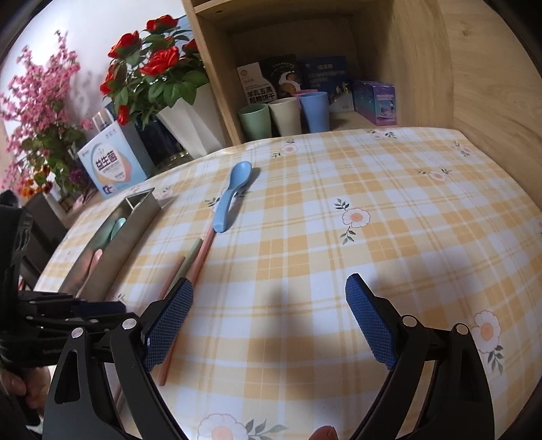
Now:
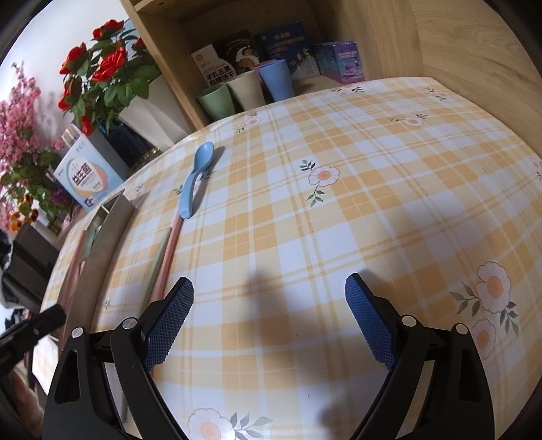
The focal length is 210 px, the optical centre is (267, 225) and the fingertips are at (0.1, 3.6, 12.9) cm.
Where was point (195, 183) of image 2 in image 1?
[231, 200]
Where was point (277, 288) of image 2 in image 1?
[306, 312]
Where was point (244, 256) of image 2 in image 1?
[277, 279]
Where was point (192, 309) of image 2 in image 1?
[218, 320]
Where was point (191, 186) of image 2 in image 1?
[228, 202]
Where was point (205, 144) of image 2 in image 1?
[242, 163]
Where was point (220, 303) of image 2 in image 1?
[249, 319]
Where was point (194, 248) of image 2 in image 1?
[226, 263]
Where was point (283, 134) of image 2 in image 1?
[319, 168]
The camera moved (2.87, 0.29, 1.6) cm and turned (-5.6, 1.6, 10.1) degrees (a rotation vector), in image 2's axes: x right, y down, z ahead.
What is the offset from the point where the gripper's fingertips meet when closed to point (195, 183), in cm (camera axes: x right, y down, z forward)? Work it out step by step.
Match in image 1: (231, 200)
Lens distortion: too large to triangulate
Depth ≈ 27.8 cm
Right of the camera ≈ -10.0 cm
Down from the camera ≈ -5.8 cm
From the fingertips = (right, down, depth) - fingertips = (-10.0, -5.8, 27.8) - (0.1, 3.6, 12.9) = (-10.1, -9.4, 14.9) cm
Is that point where the fingertips would close? no
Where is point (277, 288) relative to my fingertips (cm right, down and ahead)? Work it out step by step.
Match in image 1: (306, 312)
Lens distortion: too large to triangulate
Depth ≈ 13.9 cm
Right of the camera = (x - centre x) · depth / focal length = (277 - 267) · 13.9 / 210 = 0.7 cm
Down from the camera = (y - centre y) · depth / focal length = (288 - 225) · 13.9 / 210 = 4.2 cm
From the fingertips = (right, down, depth) - fingertips = (0.7, 4.2, 13.9) - (0.1, 3.6, 12.9) = (0.6, 0.6, 1.0) cm
Is that point where the fingertips would close? maybe
